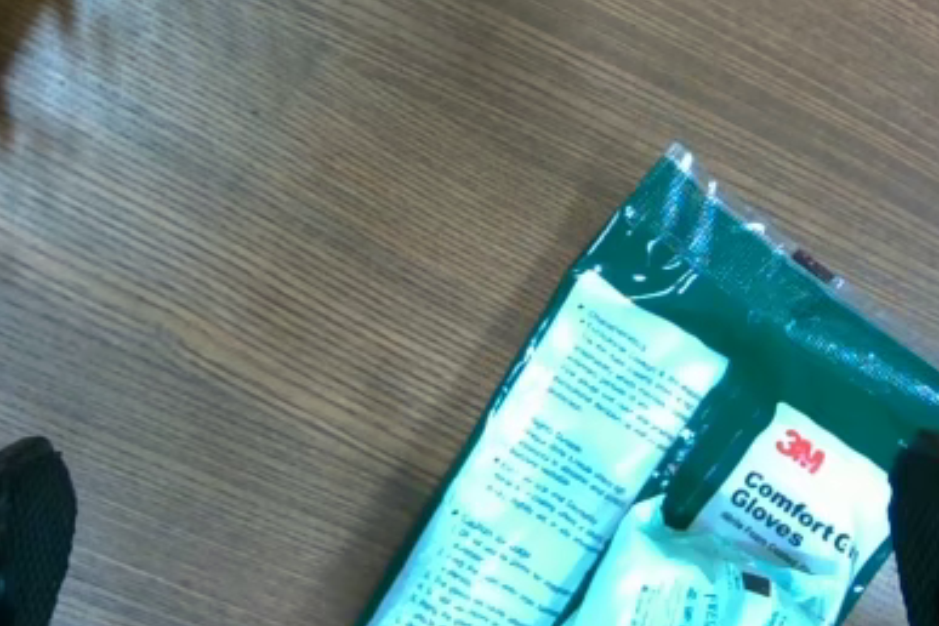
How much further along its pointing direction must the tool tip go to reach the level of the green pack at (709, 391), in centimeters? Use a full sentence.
Along the gripper's pointing direction, the green pack at (709, 391) lies ahead of the fingertips by 11.6 cm.

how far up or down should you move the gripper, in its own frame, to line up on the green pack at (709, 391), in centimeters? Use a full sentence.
The gripper's vertical error to the green pack at (709, 391), expressed in its own frame, is 8.1 cm down.

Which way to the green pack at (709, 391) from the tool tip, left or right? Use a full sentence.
The side of the gripper that the green pack at (709, 391) is on is the right.

